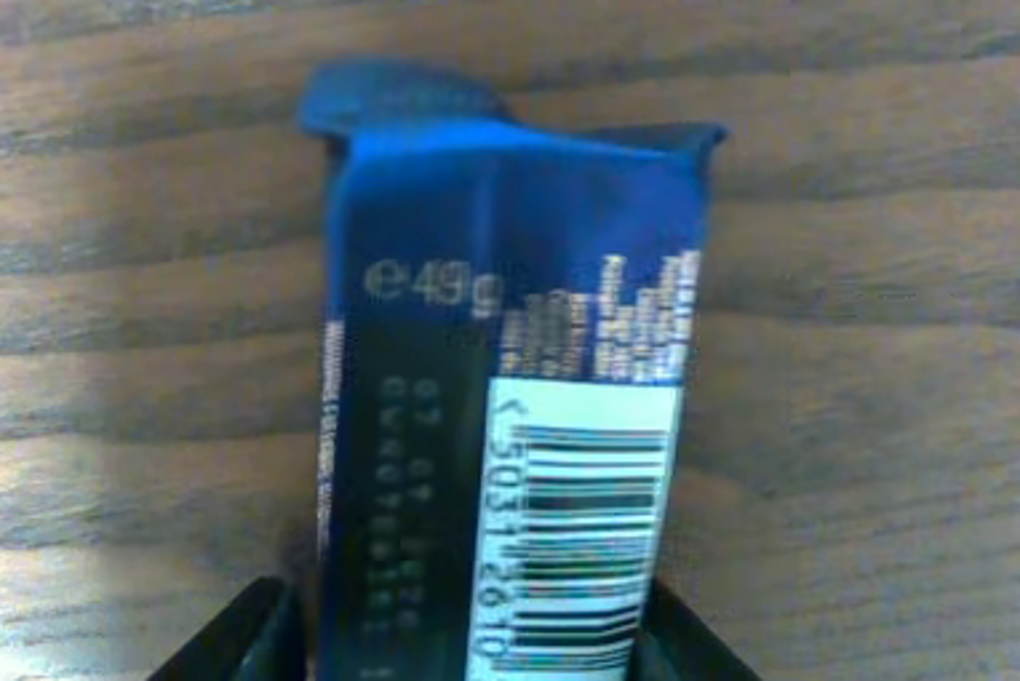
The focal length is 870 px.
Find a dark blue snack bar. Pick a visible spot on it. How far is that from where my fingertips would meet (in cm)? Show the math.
Where the fingertips would meet: at (440, 623), depth: about 9.5 cm
Dark blue snack bar: at (508, 476), depth: about 7.6 cm
Forward = object depth - fingertip depth = 7.6 - 9.5 = -1.9 cm
Right of the fingertips: about 0.6 cm
Down from the fingertips: about -2.0 cm
Straight-line distance = sqrt(forward^2 + right^2 + down^2) = sqrt((-1.9)^2 + 0.6^2 + (-2.0)^2) = 2.8 cm
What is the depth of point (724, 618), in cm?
9.9
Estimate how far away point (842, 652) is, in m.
0.099
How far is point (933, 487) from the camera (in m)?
0.096
